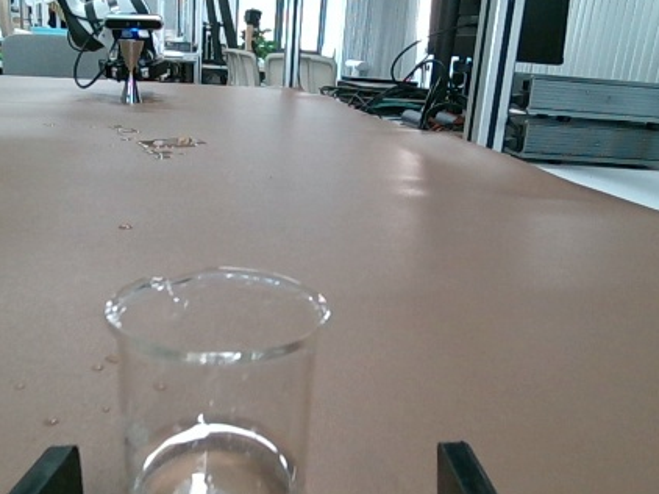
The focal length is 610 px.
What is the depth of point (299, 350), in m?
0.174
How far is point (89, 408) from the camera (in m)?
0.201
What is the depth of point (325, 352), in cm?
24.9
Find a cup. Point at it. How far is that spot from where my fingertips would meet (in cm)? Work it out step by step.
Where the fingertips would meet: at (261, 450), depth ≈ 16.4 cm
Cup: at (241, 458), depth ≈ 15.6 cm
Ahead = object depth - fingertip depth = 15.6 - 16.4 = -0.8 cm
Right of the fingertips ≈ -0.5 cm
Down from the fingertips ≈ -0.1 cm
Total distance = sqrt(ahead^2 + right^2 + down^2) = sqrt((-0.8)^2 + (-0.5)^2 + (-0.1)^2) = 0.9 cm
